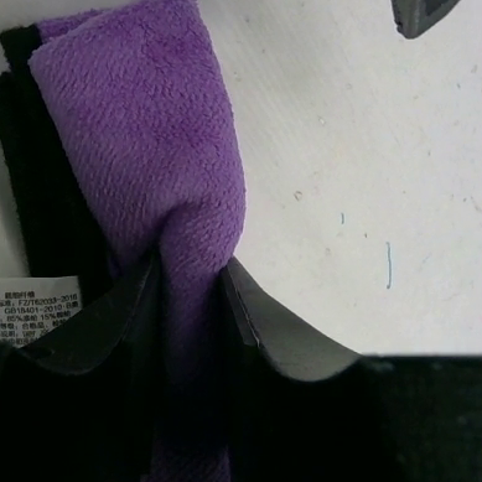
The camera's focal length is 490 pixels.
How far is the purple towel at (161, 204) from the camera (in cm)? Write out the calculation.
Actual size: about 11.6 cm
Opposite edges: (110, 10), (224, 439)
Apparent size = sqrt((224 - 110)^2 + (439 - 10)^2) = 444 px
Distance from the camera = focal length * actual size / apparent size = 490 * 11.6 / 444 = 12.8 cm
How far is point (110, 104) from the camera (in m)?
0.128
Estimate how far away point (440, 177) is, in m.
0.270
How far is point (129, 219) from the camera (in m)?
0.131
